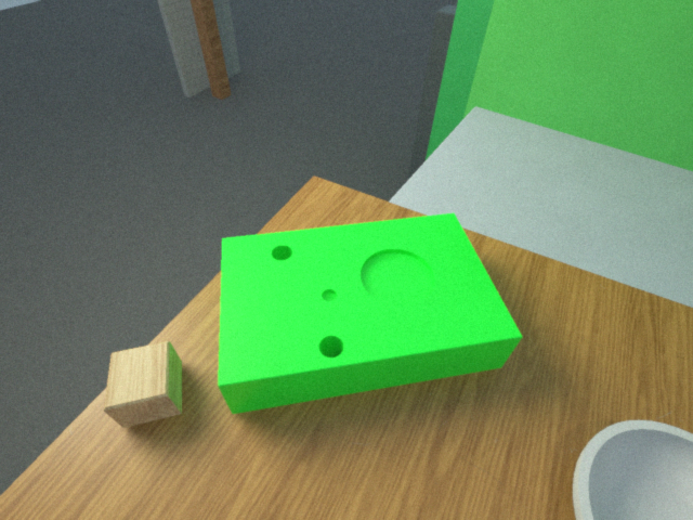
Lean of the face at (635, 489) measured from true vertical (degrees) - 90 degrees
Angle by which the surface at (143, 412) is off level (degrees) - 90 degrees
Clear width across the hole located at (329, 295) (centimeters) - 1.0cm
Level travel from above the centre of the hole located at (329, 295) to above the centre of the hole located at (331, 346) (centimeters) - 3.6cm
